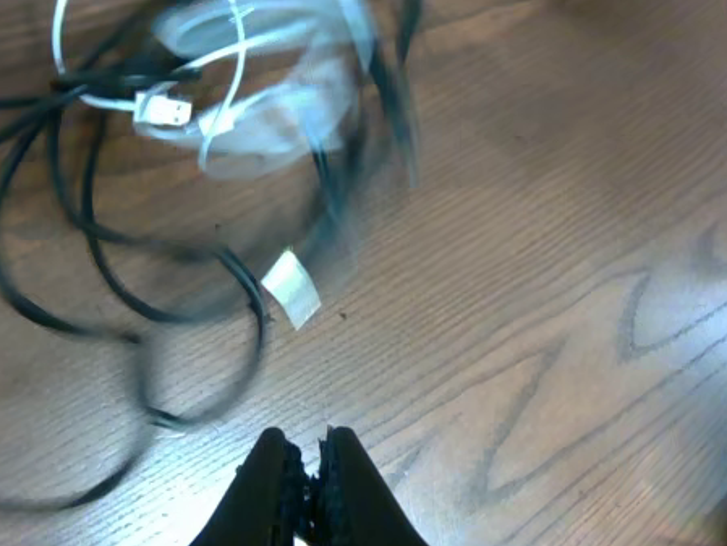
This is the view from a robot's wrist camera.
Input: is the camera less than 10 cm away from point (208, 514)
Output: No
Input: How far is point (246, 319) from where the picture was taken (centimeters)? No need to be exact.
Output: I'd say 25 cm.
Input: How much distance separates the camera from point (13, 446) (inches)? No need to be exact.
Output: It's roughly 8 in from the lens.
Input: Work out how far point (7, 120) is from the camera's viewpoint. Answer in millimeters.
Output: Looks like 213 mm.
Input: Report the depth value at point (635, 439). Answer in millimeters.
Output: About 354 mm from the camera.
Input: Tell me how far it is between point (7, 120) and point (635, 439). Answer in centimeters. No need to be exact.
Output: Somewhere around 40 cm.
